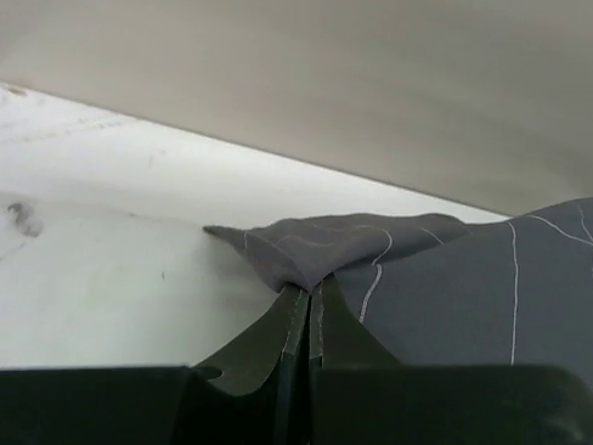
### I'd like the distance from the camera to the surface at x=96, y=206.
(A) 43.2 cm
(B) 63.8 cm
B

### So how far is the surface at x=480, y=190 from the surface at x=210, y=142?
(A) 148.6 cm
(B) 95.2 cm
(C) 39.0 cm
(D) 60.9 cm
C

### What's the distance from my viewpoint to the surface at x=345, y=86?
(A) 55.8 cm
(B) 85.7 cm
A

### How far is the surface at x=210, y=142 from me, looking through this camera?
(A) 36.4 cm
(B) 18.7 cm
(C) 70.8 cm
C

